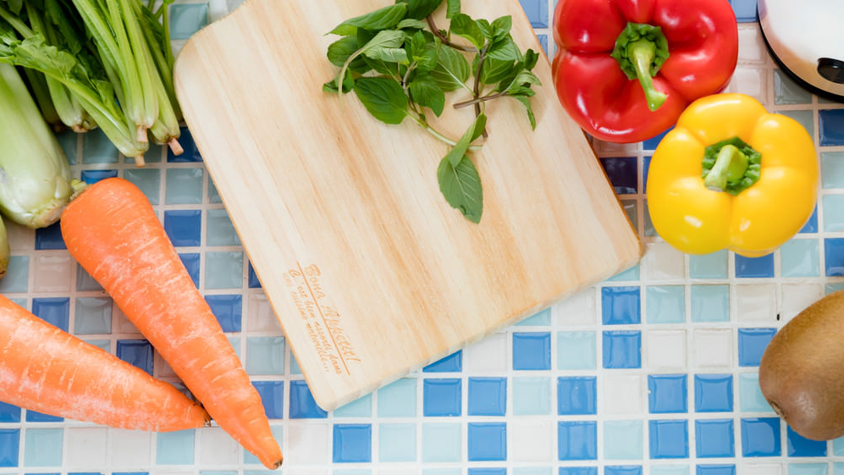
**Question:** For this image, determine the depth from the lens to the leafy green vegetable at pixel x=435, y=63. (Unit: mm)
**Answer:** 720 mm.

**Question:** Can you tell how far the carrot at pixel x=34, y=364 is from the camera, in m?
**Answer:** 0.729 m.

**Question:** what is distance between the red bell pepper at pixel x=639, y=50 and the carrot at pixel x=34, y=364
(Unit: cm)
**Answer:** 34.8 cm.

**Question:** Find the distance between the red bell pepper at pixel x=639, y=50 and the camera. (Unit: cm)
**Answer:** 69.4 cm.

